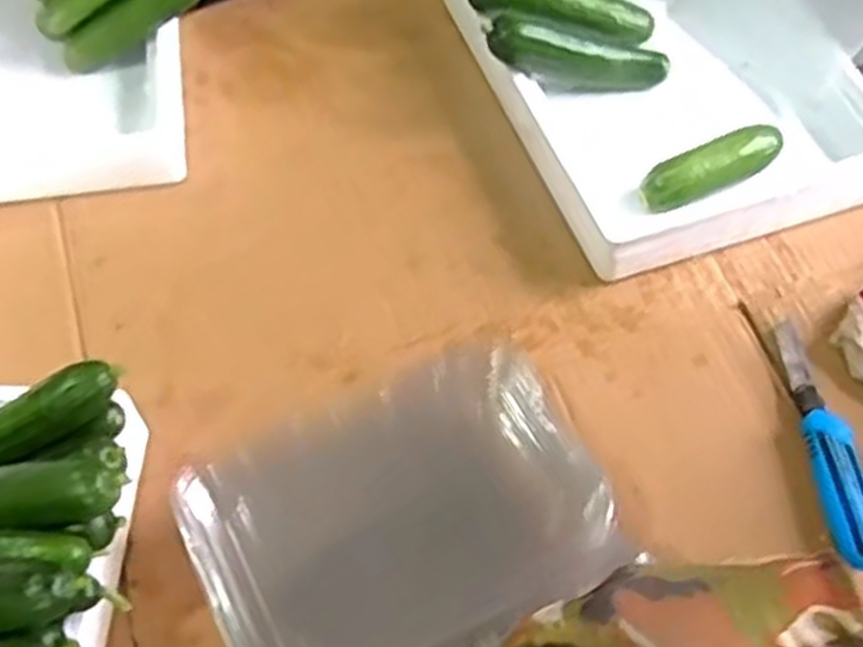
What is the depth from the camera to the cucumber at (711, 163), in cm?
70.7
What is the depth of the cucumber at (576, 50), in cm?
74.1
